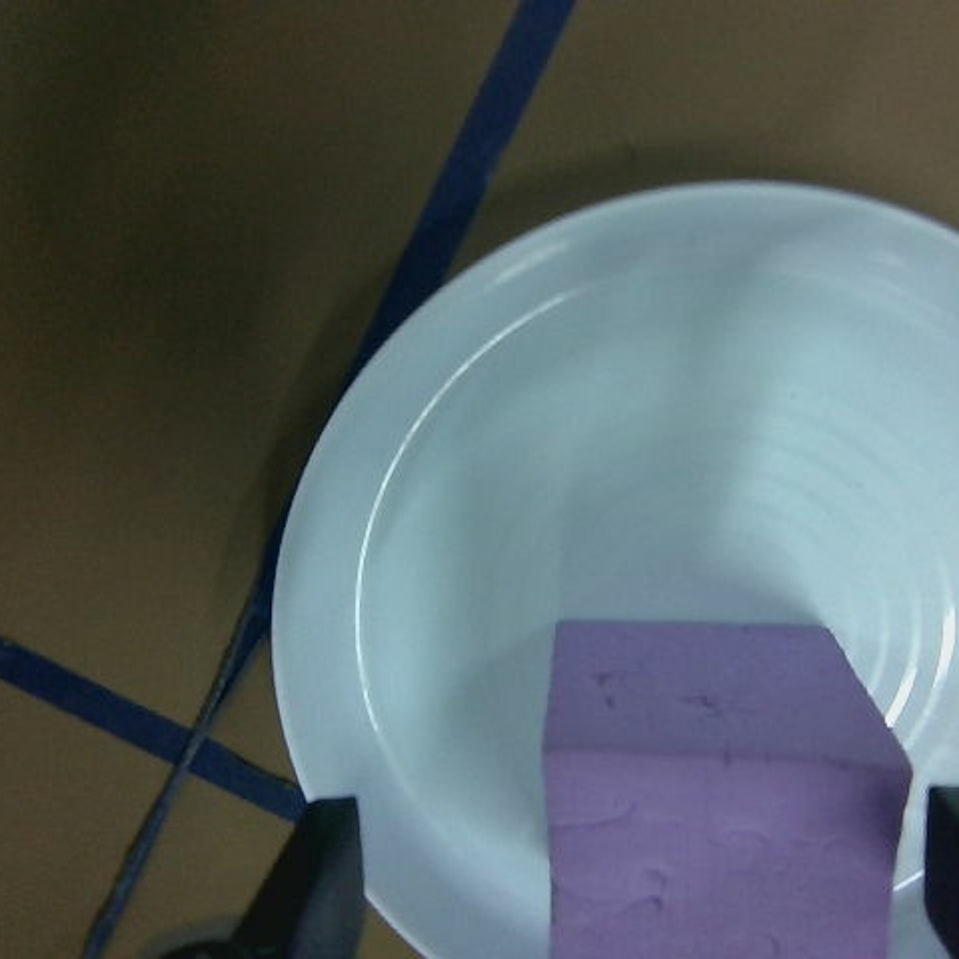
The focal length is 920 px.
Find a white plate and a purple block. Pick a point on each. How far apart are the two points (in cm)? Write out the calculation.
White plate: at (724, 400), depth ≈ 19.9 cm
Purple block: at (716, 792), depth ≈ 15.4 cm
Offset in the image plane ≈ 7.0 cm
Depth offset = 19.9 - 15.4 = 4.5 cm
Distance = √(offset in the image plane² + depth offset²) = √(7.0² + 4.5²) = 8.3 cm
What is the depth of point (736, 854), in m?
0.15
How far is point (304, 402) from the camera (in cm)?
20.4
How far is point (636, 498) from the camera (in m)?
0.20
